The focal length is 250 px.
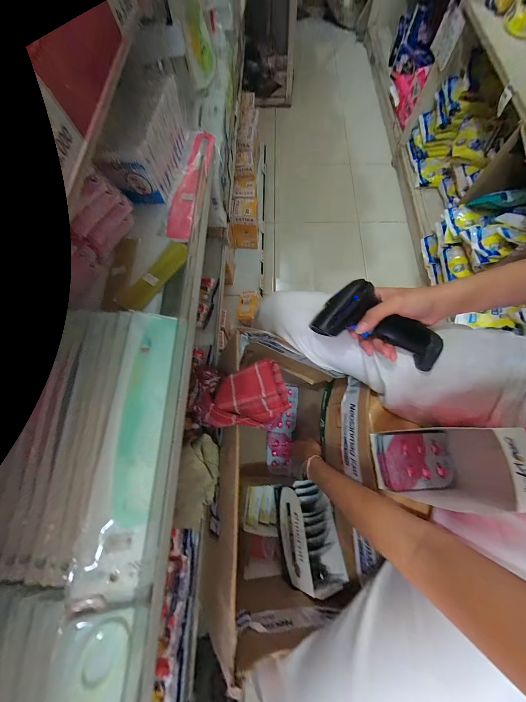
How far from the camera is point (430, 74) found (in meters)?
1.230

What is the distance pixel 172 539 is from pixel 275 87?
2238mm

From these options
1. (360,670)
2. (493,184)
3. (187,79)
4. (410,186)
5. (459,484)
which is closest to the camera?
(360,670)

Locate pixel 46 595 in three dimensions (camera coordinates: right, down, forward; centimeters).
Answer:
(-17.7, 20.0, 20.1)

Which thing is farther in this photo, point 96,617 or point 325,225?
point 325,225

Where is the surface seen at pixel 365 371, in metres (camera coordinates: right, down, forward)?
(0.163, 0.032, 0.394)

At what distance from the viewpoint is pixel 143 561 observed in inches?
8.58

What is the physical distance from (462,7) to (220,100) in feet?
3.868

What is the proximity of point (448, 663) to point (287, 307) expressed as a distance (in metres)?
0.445

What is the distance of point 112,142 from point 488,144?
143.0 centimetres

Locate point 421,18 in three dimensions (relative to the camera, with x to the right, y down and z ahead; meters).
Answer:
(0.909, -1.900, 1.408)

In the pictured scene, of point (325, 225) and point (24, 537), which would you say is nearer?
point (24, 537)

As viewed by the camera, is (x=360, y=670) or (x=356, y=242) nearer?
(x=360, y=670)

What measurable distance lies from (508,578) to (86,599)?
0.346 m

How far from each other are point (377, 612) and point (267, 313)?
1.340ft

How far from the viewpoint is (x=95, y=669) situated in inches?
7.45

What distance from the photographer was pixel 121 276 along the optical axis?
331 millimetres

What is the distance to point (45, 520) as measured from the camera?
225 millimetres

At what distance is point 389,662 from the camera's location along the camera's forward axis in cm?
25.4

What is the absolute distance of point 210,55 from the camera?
0.546 meters

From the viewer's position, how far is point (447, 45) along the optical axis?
1.070m

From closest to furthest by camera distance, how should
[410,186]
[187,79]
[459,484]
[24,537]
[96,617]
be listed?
1. [96,617]
2. [24,537]
3. [459,484]
4. [187,79]
5. [410,186]

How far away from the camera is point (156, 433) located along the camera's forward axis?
253mm
